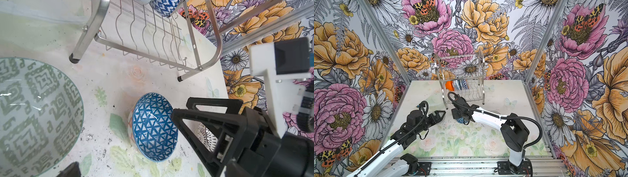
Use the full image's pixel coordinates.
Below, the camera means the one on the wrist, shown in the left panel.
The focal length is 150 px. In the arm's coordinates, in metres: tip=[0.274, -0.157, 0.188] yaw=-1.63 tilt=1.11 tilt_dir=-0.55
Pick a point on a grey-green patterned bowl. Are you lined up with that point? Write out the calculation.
Grey-green patterned bowl: at (9, 119)
Going straight down, the gripper lands at: (67, 168)
Error right in the picture ~ -0.077 m
Error up in the picture ~ 0.050 m
Picture right, in the arm's axes = (cos(yaw), sin(yaw)) = (cos(-1.63), sin(-1.63)) = (-0.059, -0.998)
Picture up, in the arm's axes = (-sin(yaw), cos(yaw)) = (0.998, -0.059)
Move = error right * picture right + error up * picture up = -0.077 * (-0.059, -0.998) + 0.050 * (0.998, -0.059) = (0.054, 0.074) m
New position = tip + move = (0.274, -0.157) + (0.054, 0.074) = (0.328, -0.083) m
Distance to move = sqrt(0.054**2 + 0.074**2) = 0.092 m
Lined up (within 0.02 m)? 0.092 >= 0.02, so no
